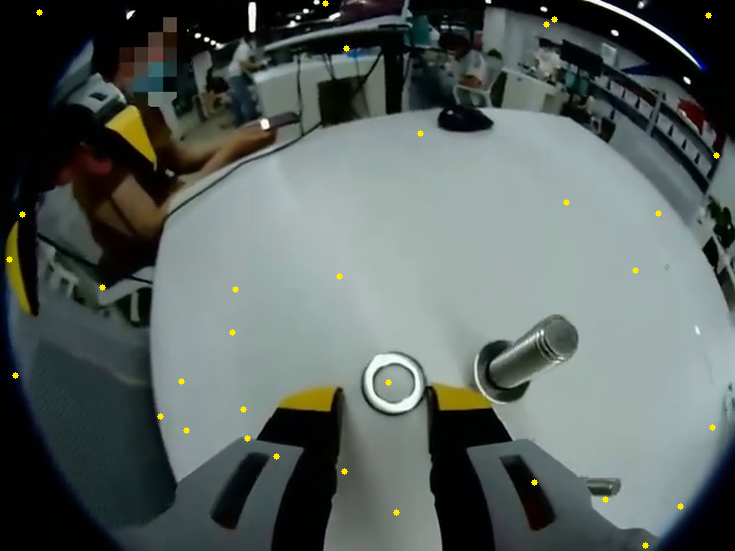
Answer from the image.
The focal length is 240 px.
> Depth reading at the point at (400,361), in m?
0.132 m
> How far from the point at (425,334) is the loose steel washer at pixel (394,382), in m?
0.035 m
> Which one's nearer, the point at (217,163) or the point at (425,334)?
the point at (425,334)
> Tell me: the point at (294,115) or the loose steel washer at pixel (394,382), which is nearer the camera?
the loose steel washer at pixel (394,382)
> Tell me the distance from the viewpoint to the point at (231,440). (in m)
0.104 m
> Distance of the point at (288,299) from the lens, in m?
0.159 m
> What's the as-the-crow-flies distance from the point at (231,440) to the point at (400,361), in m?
0.116 m
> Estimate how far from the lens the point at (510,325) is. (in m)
0.141 m
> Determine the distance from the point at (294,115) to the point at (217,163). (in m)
0.221 m
